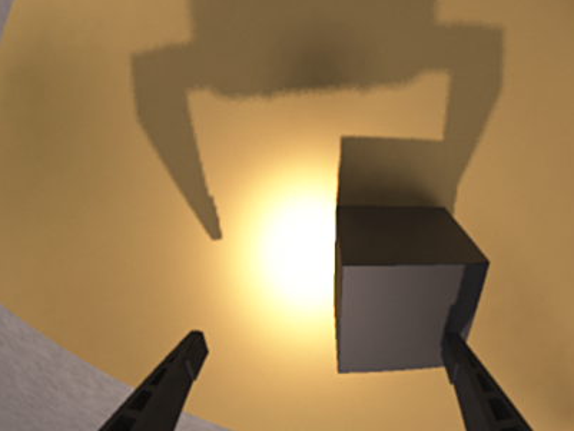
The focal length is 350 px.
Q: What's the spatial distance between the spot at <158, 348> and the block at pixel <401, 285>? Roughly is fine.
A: It comes to 17 centimetres.
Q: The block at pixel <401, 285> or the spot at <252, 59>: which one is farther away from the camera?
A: The spot at <252, 59>, I'd say.
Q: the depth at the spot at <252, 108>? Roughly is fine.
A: Its depth is about 15 centimetres.
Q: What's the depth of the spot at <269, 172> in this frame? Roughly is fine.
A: Approximately 16 centimetres.
